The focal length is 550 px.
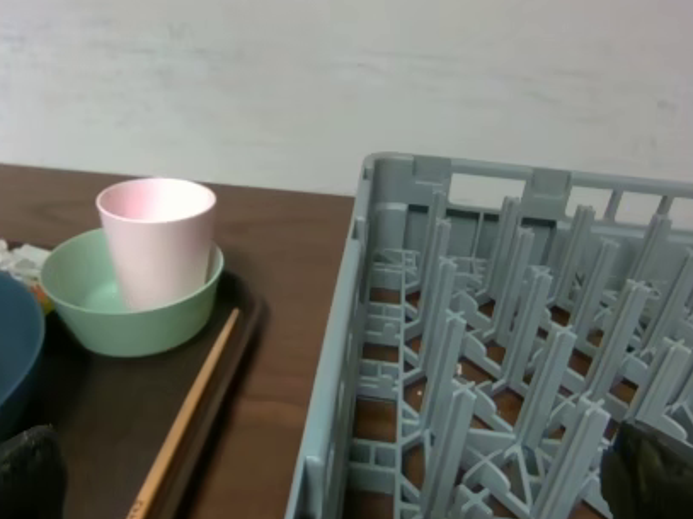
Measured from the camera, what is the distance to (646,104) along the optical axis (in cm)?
54.1

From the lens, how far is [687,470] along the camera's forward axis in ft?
0.246

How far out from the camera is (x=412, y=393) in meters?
0.331

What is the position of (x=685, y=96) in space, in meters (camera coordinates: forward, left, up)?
(0.535, -0.321, 0.155)

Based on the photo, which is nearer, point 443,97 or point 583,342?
point 583,342

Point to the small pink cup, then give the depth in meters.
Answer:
(155,237), 0.333 meters

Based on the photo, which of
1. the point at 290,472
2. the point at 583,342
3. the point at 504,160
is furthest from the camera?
the point at 504,160

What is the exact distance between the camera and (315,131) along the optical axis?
1.910 ft

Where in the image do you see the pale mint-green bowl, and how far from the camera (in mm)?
(133, 330), 332 mm

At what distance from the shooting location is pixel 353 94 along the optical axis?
1.839ft

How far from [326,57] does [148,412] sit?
1.251 ft

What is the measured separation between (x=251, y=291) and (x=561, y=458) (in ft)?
0.859

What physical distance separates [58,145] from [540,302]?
1.786 feet

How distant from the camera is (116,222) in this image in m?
0.326

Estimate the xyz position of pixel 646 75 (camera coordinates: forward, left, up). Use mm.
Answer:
(529, -281, 172)

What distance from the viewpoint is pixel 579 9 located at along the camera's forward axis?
1.664 feet

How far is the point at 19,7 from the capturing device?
0.543 metres

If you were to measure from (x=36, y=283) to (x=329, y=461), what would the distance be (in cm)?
27.3

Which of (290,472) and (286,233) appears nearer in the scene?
(290,472)
